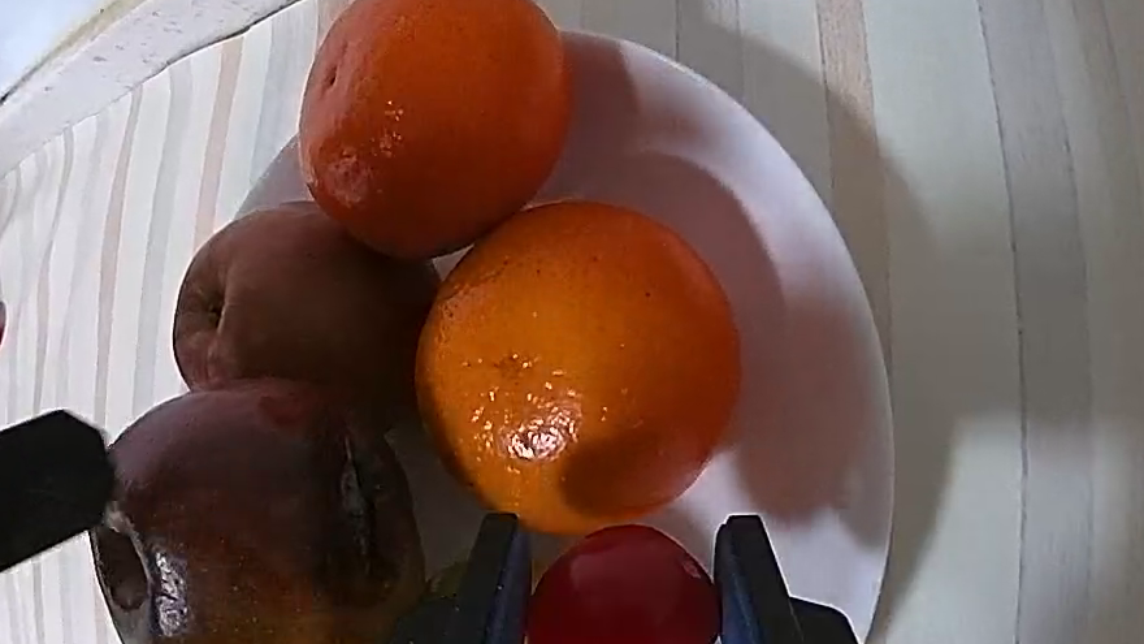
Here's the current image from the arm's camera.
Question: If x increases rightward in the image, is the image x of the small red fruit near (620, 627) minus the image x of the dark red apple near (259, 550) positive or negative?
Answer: Positive

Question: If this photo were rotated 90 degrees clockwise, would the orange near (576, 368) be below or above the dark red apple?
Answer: Below

